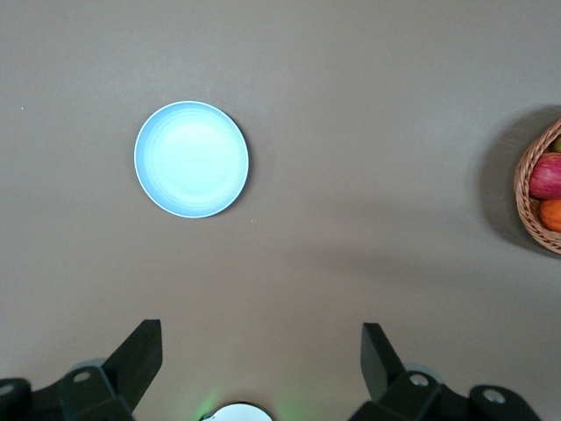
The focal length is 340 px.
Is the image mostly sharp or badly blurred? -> The image is mostly sharp, with objects that have clear edges.
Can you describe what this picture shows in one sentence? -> A light blue plate sits on a plain grayish surface, with part of a wicker basket of fruit at the right edge and dark gripper parts along the bottom.
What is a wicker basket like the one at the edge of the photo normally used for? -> Holding or carrying items
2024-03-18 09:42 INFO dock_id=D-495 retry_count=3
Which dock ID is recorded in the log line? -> The dock ID recorded is D-495.
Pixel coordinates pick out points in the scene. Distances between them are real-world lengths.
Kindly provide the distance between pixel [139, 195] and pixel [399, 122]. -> 48.1 centimeters.
